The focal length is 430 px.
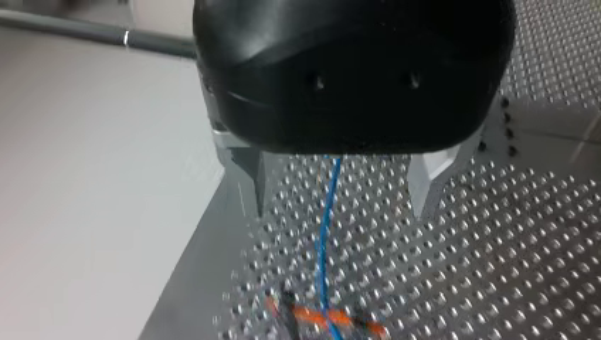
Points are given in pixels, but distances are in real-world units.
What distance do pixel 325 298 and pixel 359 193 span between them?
11.9cm

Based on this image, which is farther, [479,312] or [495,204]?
[495,204]

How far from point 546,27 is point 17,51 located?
778mm

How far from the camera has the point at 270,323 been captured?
0.327 m

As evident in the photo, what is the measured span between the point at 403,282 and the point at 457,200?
11.3 cm

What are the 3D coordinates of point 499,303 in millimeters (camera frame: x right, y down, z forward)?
(154, 96, 343)

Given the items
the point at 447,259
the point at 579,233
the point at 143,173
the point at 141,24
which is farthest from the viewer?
the point at 141,24

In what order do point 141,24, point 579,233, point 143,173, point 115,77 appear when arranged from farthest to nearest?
point 141,24 > point 115,77 > point 143,173 > point 579,233

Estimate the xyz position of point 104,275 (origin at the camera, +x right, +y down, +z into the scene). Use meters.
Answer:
(-0.168, 0.077, 0.362)

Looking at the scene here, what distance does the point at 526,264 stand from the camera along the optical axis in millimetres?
372

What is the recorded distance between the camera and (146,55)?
2.008ft

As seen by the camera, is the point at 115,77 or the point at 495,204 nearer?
the point at 495,204

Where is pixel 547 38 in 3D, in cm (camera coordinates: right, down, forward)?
(35.8, -21.4, 63.8)

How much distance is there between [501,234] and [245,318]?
238 millimetres

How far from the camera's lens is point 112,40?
2.169 ft

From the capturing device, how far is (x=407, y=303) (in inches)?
13.40

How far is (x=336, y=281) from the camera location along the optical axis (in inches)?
13.89

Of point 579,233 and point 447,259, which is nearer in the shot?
point 447,259

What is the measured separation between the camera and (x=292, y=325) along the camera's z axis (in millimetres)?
326

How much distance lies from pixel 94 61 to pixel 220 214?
1.142 feet

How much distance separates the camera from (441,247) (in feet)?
1.243

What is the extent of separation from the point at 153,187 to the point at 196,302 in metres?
0.144

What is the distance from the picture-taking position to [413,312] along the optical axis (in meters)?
0.336
